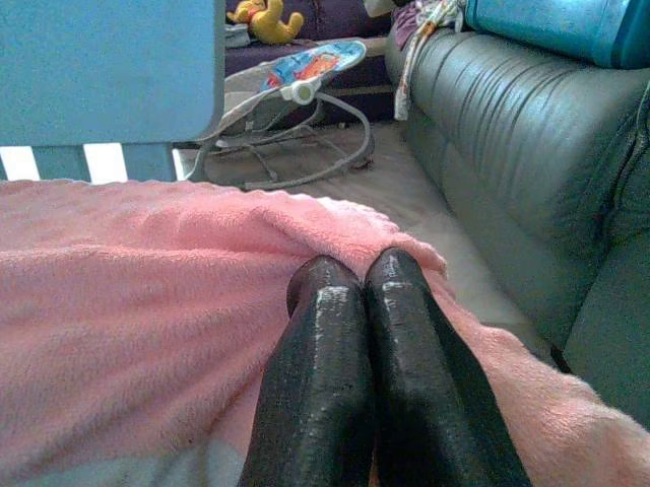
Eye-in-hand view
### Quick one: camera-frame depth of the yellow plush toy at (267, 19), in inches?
61.5 inches

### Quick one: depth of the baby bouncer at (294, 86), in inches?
46.1 inches

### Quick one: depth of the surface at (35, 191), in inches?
8.8 inches

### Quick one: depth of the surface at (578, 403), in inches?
3.6 inches

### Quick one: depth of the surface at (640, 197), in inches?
17.4 inches

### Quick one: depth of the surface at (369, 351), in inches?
2.6 inches

